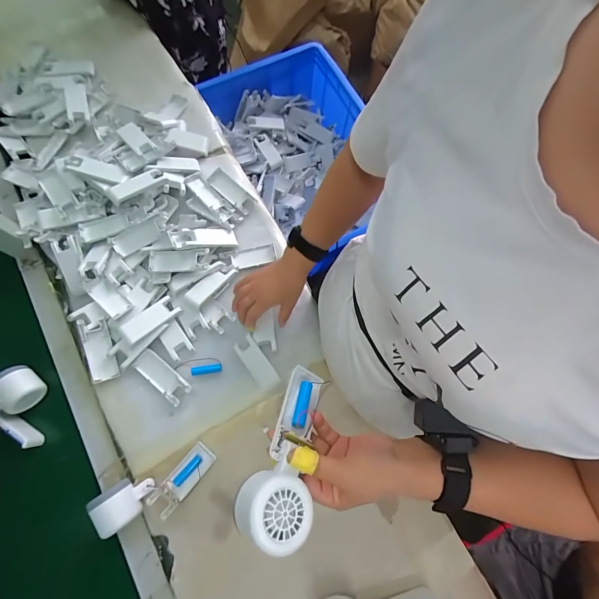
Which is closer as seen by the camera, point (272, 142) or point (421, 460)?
point (421, 460)

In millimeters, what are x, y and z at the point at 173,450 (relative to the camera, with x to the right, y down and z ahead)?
(-198, 238, 506)

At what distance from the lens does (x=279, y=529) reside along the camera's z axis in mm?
259

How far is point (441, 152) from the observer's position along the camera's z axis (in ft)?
0.690

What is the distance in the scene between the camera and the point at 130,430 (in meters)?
0.509

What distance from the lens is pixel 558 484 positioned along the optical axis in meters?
0.282

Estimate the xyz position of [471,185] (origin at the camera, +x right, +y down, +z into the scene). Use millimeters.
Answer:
(105, -69, 195)

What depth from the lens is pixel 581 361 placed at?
0.566 feet

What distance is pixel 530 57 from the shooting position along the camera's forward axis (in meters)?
0.172

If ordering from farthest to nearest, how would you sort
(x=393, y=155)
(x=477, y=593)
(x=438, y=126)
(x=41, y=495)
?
(x=41, y=495), (x=477, y=593), (x=393, y=155), (x=438, y=126)

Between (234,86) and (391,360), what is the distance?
0.773 m

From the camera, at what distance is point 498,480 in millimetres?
291

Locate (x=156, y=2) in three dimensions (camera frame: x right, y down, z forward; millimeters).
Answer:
(-298, -619, 669)

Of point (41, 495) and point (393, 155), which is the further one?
point (41, 495)

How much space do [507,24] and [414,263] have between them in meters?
0.141

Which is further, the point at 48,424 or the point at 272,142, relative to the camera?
the point at 272,142

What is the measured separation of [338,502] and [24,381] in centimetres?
49.6

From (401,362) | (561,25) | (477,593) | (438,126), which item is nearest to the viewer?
(561,25)

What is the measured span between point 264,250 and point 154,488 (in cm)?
42.1

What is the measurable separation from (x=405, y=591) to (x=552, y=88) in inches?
24.52

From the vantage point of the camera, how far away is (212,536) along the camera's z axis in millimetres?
482

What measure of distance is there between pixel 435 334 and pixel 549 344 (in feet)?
0.212

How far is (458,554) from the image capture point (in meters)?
0.505
